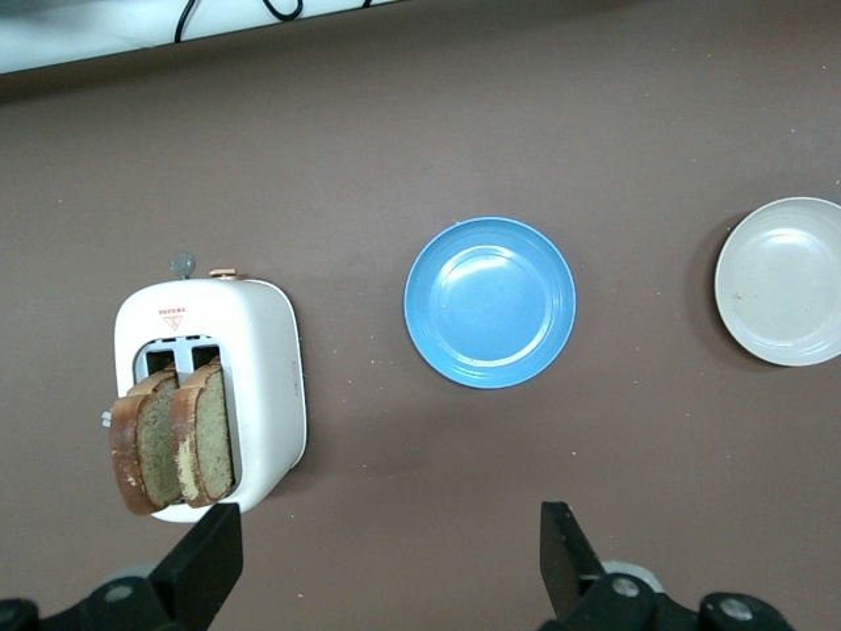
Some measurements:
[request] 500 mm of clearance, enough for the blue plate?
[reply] Yes.
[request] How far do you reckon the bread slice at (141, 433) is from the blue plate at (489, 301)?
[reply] My estimate is 382 mm.
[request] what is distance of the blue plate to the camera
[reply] Looks like 606 mm.
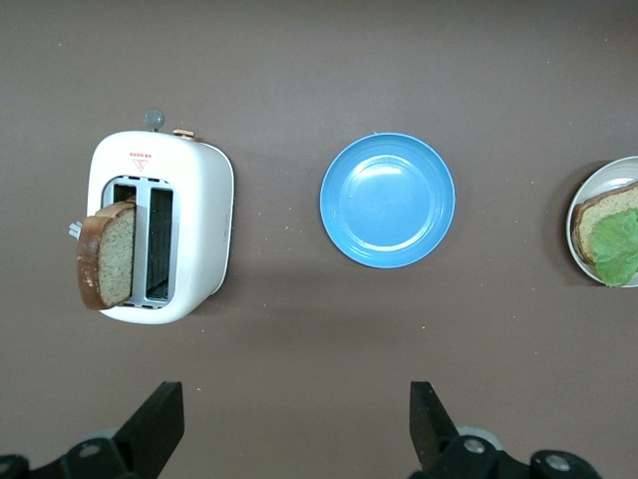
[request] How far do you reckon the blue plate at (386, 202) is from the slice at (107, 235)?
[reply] My estimate is 375 mm.
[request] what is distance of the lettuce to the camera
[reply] Looks like 558 mm.
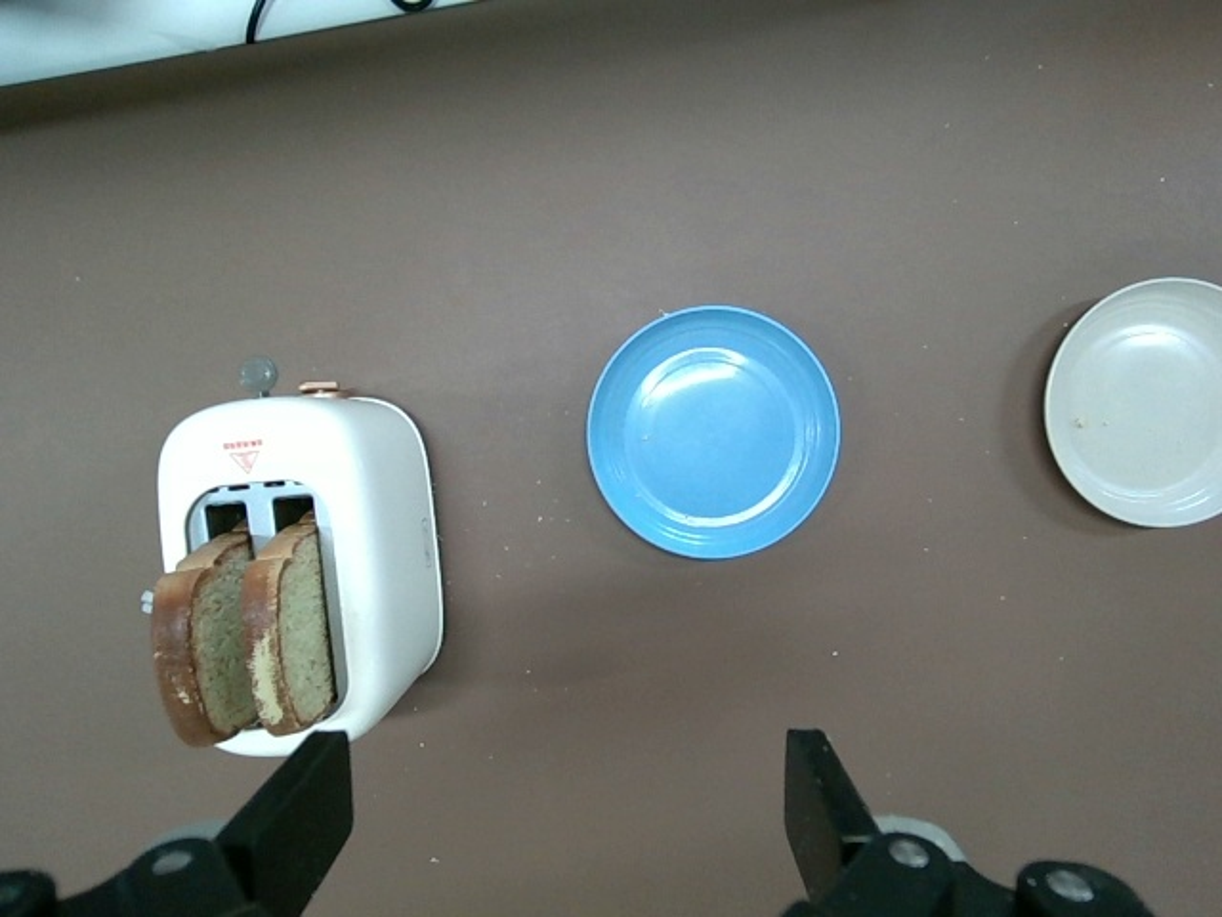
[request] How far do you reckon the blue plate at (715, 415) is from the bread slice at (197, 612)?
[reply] My estimate is 384 mm.
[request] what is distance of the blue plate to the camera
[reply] Looks like 596 mm.
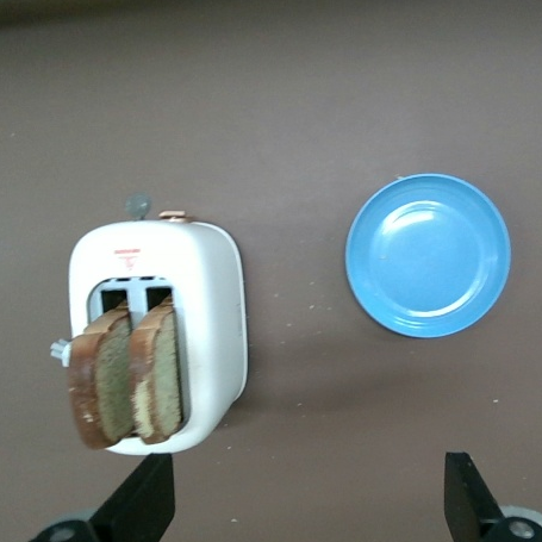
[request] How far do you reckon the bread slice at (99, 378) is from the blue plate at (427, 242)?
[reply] My estimate is 387 mm.
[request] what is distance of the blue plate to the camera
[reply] Looks like 573 mm.
